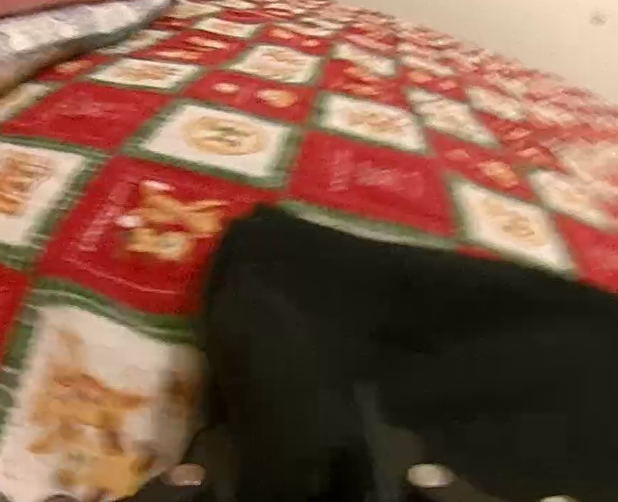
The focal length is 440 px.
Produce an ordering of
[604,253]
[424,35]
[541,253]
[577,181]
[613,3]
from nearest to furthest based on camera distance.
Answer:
[541,253] < [604,253] < [577,181] < [424,35] < [613,3]

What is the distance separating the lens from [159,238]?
180 mm

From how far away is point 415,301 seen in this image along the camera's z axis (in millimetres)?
157

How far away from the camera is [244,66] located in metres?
0.404

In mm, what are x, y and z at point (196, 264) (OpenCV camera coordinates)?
(-46, 5, 174)

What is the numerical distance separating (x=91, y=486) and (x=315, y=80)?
39.3 centimetres

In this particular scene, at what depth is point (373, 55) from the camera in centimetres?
59.4

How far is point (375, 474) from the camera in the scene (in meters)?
0.078

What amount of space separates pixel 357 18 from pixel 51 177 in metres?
0.989

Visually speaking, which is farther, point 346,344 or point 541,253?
point 541,253

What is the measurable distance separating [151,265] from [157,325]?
0.100 ft

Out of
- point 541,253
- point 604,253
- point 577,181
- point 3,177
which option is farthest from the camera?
point 577,181

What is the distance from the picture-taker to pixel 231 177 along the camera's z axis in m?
0.227

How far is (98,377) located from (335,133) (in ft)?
0.771

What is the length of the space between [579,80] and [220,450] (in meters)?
2.846

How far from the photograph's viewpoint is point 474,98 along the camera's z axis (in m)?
0.548

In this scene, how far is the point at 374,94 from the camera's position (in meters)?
0.412

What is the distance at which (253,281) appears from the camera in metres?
0.145

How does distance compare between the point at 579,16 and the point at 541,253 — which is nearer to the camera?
the point at 541,253

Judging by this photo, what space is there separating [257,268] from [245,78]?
0.272m

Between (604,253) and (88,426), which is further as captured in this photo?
(604,253)

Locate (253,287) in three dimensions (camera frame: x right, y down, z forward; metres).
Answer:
(-0.018, 0.012, 0.142)

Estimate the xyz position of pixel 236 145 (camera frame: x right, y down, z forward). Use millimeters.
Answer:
(-44, -65, 255)
